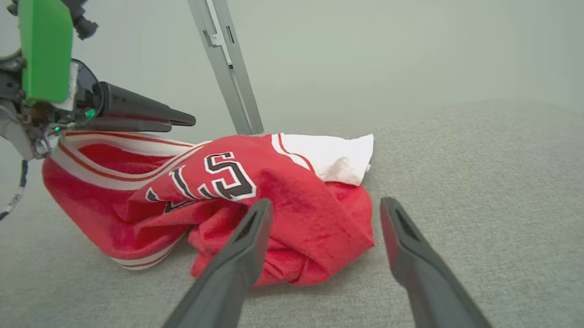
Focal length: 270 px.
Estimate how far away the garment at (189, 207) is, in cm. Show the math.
Physical span ~ 24.5 cm
Edges: (60, 206), (371, 210)
Span in pixels = sqrt((371 - 60)**2 + (210 - 206)**2) = 311 px
Depth = focal length * physical span / span in pixels = 270 * 24.5 / 311 = 21.3 cm
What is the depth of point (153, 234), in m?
0.209
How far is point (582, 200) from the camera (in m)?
0.219
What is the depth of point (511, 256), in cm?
18.8
